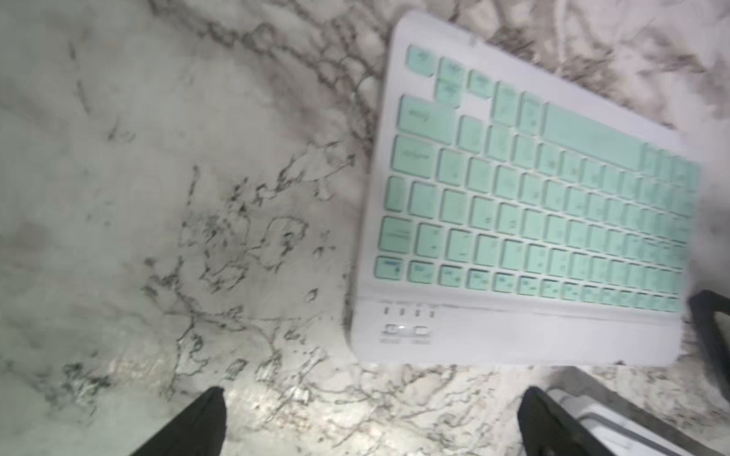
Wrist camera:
Query: Is point (548, 296) set back farther from the camera than point (403, 111)?
A) No
B) Yes
Result: B)
Query: Is it point (632, 91) or point (274, 190) that's farther from the camera?
A) point (632, 91)
B) point (274, 190)
Result: A)
Query: Find the depth of point (85, 345).
A) 10.2 centimetres
B) 15.4 centimetres
C) 23.2 centimetres
Result: A)
